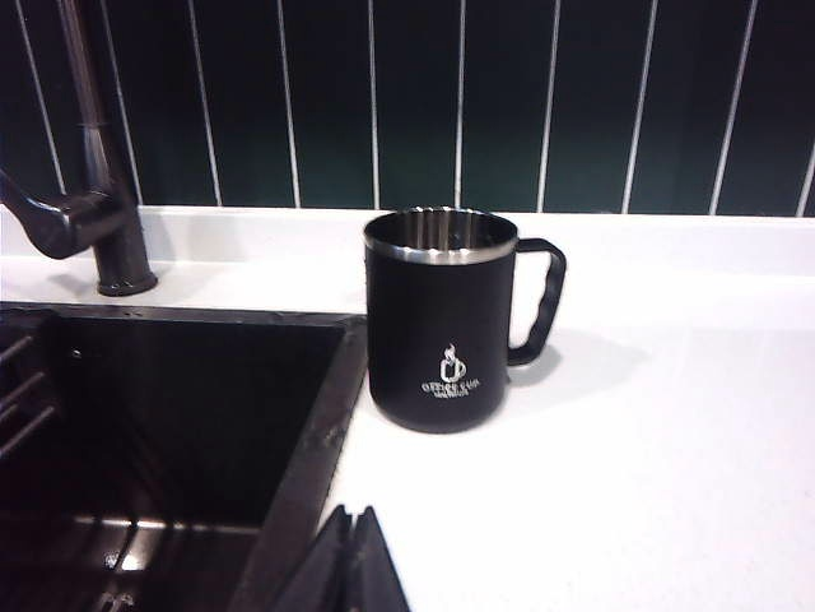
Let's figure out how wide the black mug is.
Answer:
11.3 cm.
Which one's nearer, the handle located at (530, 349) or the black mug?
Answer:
The black mug.
